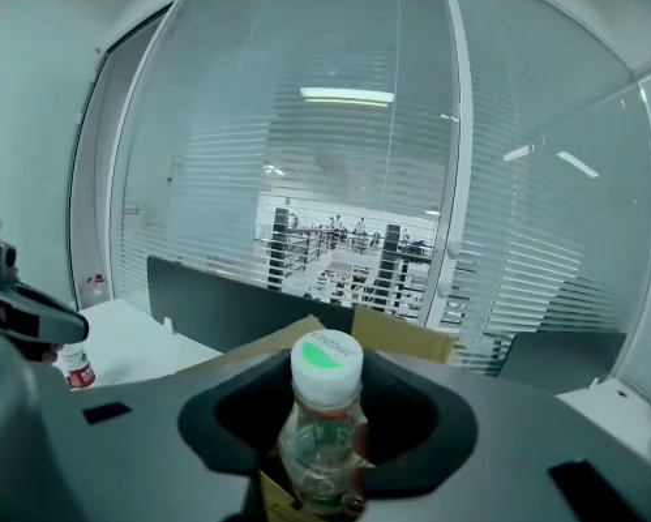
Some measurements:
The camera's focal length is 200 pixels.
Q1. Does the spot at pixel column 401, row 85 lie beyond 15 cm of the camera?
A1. Yep.

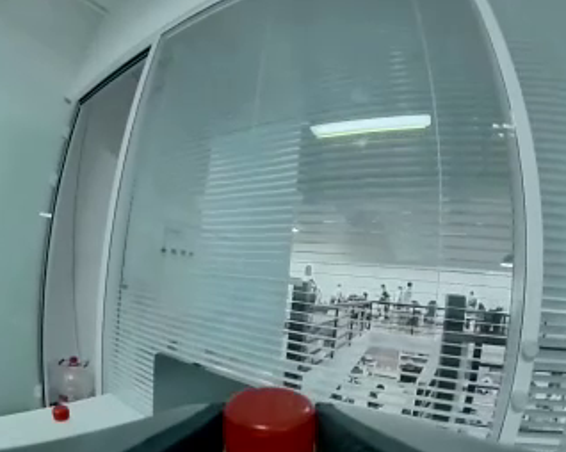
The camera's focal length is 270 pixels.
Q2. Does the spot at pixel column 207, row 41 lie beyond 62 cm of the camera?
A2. Yep.

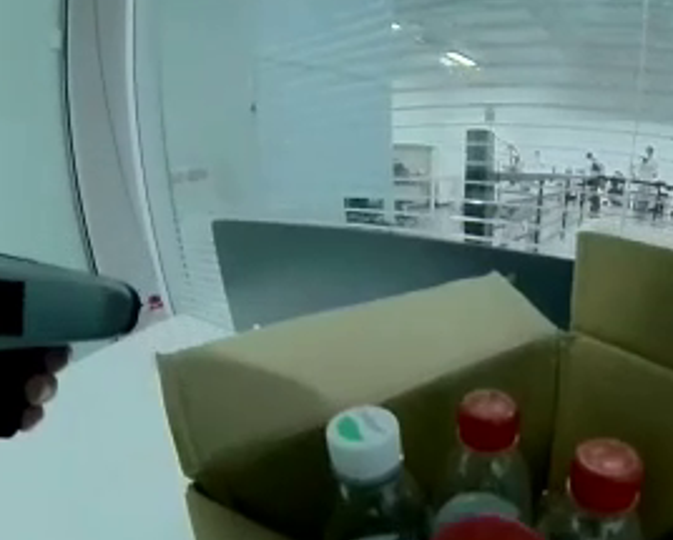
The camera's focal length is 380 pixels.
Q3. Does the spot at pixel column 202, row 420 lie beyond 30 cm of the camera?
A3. Nope.

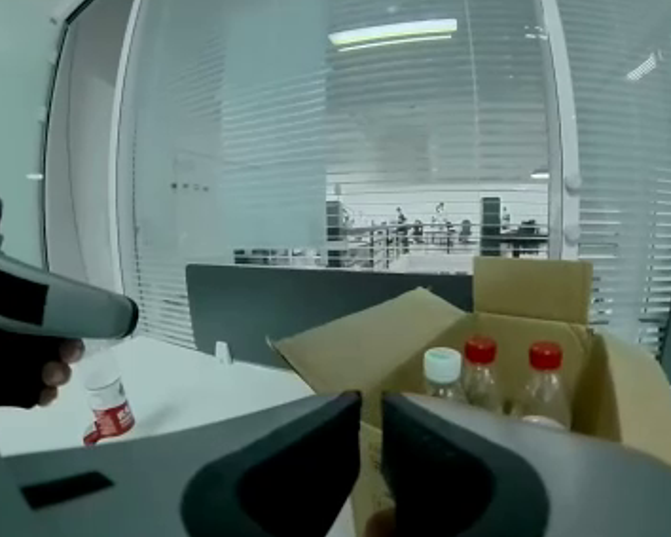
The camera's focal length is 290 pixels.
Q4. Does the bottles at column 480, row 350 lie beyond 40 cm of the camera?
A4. Nope.

